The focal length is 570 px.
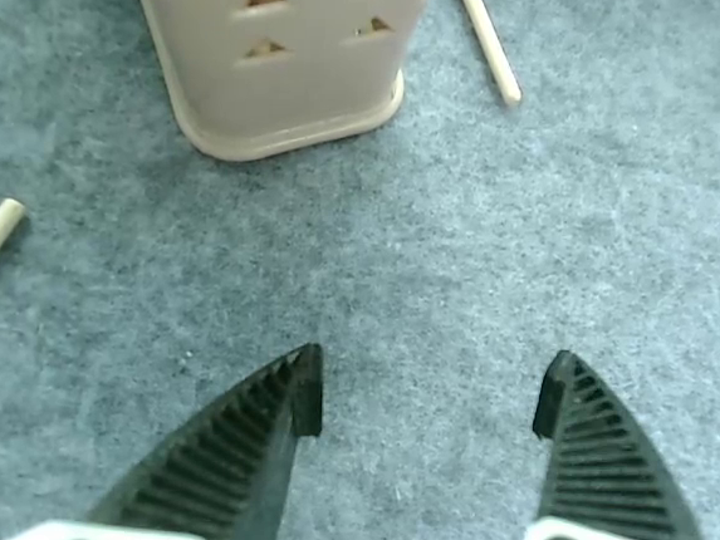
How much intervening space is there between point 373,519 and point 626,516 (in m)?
0.083

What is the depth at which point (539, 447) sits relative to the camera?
16.2 cm

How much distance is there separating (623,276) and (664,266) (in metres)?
0.015

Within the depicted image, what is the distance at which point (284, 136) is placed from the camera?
0.169 m

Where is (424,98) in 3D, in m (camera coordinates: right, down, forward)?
(0.021, -0.057, 0.189)

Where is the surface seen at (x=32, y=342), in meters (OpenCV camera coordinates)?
(-0.085, 0.019, 0.149)

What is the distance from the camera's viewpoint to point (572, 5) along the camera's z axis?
21.0 cm

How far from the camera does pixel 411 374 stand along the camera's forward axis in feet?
0.533

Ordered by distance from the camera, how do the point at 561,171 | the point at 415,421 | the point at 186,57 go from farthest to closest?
the point at 561,171 > the point at 415,421 > the point at 186,57

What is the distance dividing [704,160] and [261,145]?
154 mm

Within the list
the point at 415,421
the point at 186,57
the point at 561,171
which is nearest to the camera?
the point at 186,57

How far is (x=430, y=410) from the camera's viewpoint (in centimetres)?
16.1

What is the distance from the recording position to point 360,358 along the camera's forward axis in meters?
0.161

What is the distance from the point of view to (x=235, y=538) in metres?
0.077

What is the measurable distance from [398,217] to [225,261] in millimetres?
54

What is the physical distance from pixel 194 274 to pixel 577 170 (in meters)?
0.128

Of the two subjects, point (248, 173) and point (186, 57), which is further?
point (248, 173)

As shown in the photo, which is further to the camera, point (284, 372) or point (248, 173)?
point (248, 173)

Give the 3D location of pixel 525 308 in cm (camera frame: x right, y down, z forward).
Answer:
(5.1, 1.2, 17.4)

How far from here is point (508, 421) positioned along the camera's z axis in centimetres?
16.3

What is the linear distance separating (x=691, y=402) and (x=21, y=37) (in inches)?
9.15

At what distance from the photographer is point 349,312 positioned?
16.5cm

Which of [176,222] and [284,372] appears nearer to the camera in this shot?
[284,372]
